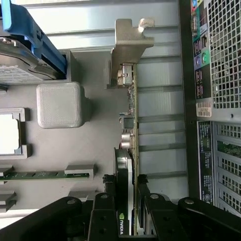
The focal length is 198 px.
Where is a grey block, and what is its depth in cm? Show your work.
Location: (58, 104)
Edge pixels: (36, 106), (83, 104)
Size in pixels = sqrt((83 - 36)^2 + (106 - 104)^2) = 47 px
Actual size ≈ 2.9 cm
Depth = focal length * actual size / size in pixels = 198 * 2.9 / 47 = 12.2 cm
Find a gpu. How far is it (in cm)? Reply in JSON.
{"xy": [127, 126], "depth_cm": 15.7}
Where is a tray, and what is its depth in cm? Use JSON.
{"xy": [95, 151], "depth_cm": 26.8}
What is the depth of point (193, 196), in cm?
26.2
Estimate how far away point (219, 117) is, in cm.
20.3
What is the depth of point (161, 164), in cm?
27.6
